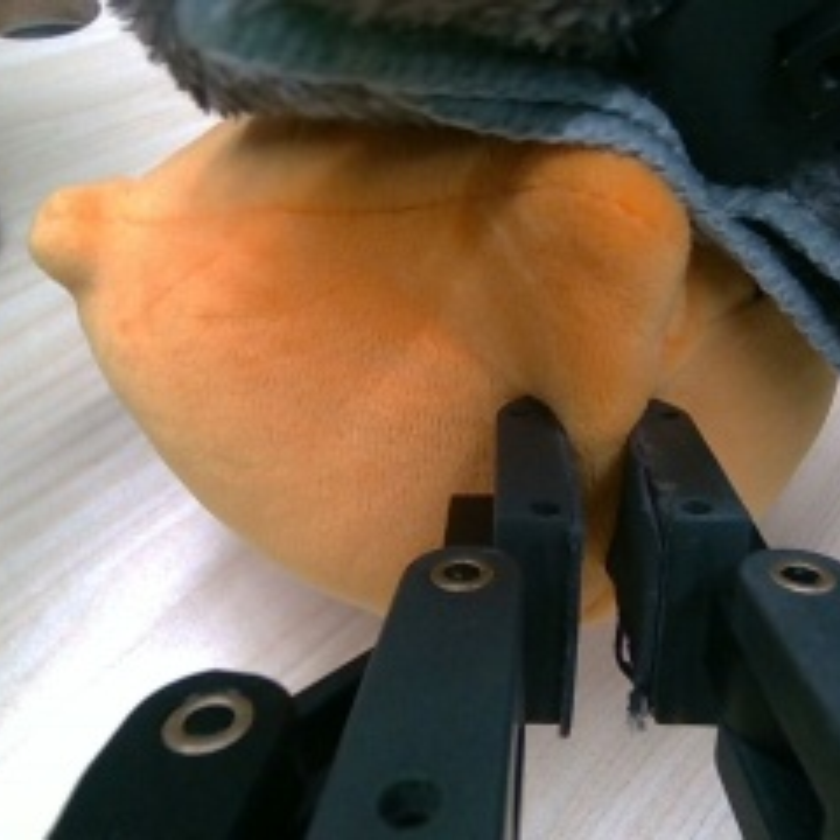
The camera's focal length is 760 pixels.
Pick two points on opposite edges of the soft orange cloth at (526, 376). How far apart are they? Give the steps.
Real span ≈ 12.5 cm
Edges: (96, 353), (830, 393)
Apparent span = √((830 - 96)² + (393 - 353)²) = 735 px
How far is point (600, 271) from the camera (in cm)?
8.4
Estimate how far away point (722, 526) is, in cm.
7.7
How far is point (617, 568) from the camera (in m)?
0.096
